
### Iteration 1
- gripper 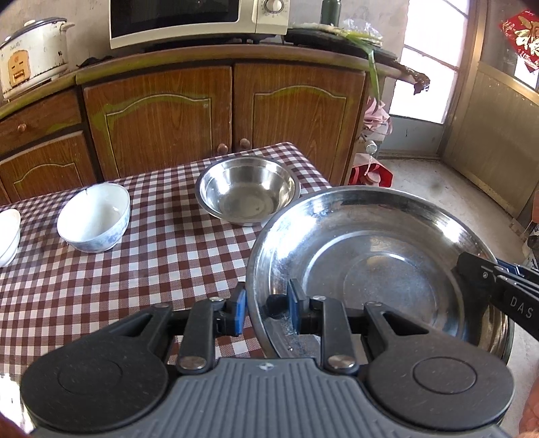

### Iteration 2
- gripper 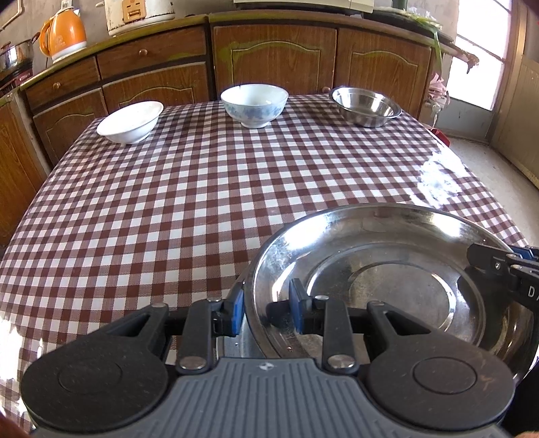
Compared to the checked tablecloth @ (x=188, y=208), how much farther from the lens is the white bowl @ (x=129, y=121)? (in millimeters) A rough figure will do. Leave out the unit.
156
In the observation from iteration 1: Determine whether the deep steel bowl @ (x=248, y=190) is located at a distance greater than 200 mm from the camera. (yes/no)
yes
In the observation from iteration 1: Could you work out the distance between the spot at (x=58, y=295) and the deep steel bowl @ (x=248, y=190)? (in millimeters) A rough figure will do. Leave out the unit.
367
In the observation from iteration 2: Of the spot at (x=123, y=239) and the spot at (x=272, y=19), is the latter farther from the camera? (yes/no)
yes
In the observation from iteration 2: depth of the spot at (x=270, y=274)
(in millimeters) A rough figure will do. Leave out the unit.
165
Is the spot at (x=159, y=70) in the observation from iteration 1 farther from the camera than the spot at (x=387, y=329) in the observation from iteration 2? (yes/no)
yes
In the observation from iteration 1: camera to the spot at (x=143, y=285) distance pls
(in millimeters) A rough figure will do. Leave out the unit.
303
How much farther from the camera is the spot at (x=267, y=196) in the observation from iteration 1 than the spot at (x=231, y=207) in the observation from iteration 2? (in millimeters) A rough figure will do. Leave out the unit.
123
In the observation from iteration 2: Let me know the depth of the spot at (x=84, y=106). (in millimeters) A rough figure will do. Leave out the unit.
633
